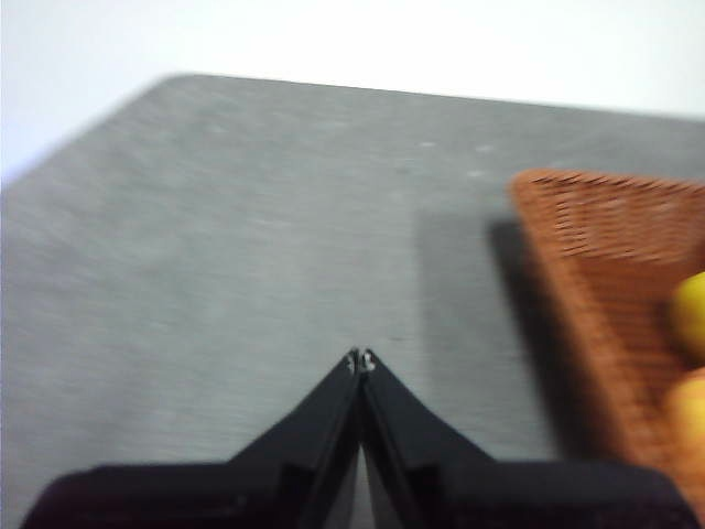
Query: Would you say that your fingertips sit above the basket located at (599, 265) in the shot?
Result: no
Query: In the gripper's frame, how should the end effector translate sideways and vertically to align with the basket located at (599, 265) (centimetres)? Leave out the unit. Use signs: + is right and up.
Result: +17.9, -6.0
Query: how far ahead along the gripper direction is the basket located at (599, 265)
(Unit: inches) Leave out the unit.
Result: 9.3
